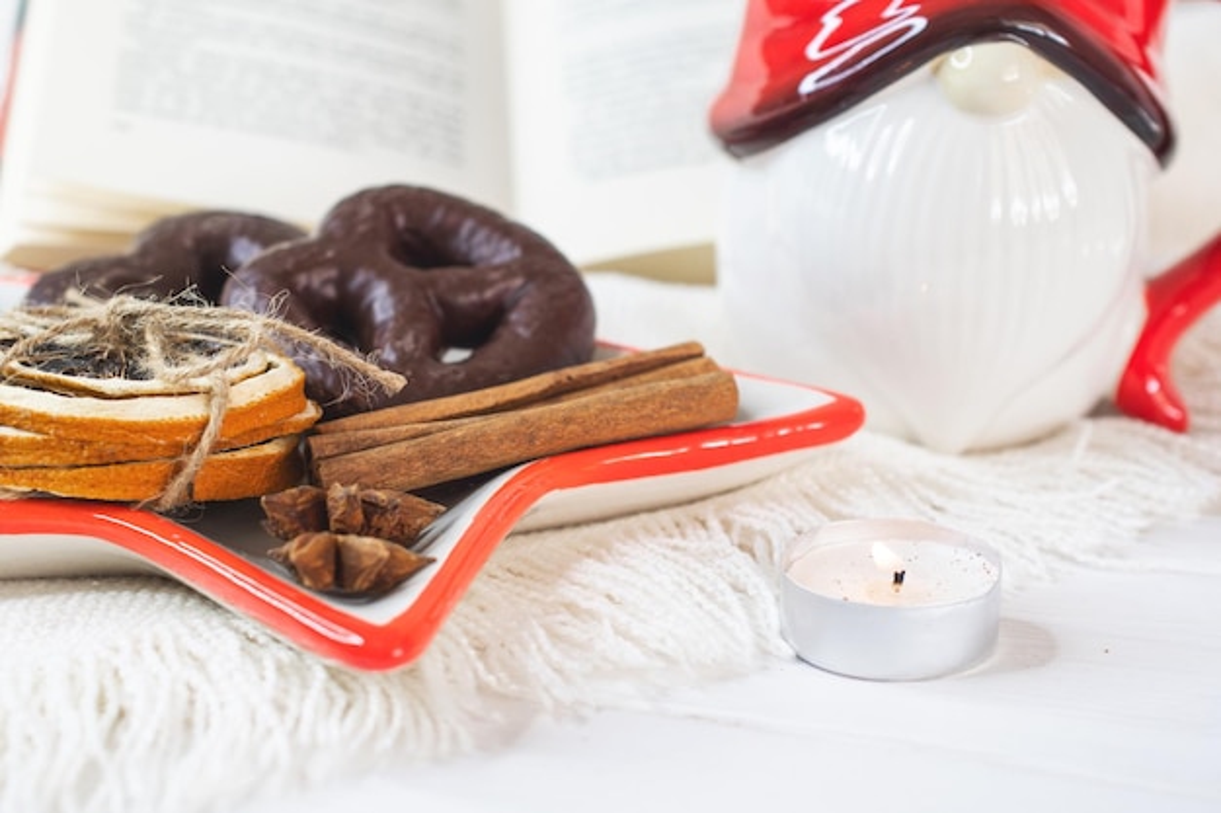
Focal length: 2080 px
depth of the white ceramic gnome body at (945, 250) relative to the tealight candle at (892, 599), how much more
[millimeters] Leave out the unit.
76

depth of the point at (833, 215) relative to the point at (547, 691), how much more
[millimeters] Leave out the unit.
94

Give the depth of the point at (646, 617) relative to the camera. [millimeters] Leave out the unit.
370

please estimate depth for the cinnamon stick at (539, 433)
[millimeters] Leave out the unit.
397

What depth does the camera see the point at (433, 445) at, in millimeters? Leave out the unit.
394

